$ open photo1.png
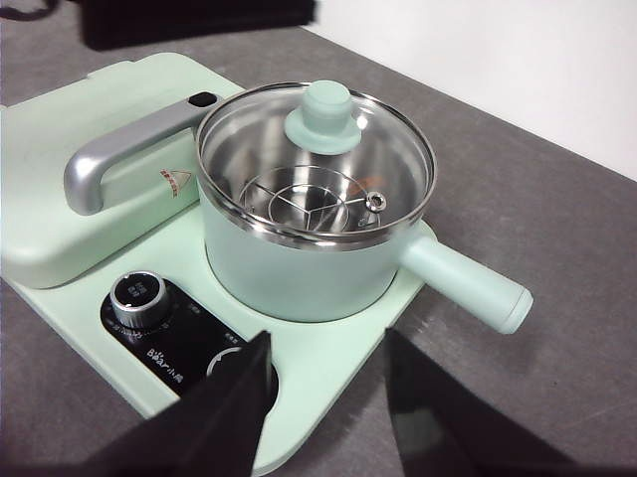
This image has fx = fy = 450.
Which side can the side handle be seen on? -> Left
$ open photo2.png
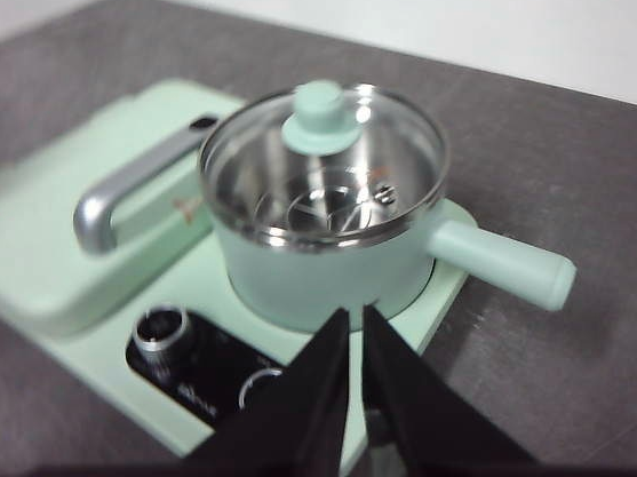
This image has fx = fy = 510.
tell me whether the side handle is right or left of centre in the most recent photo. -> Right
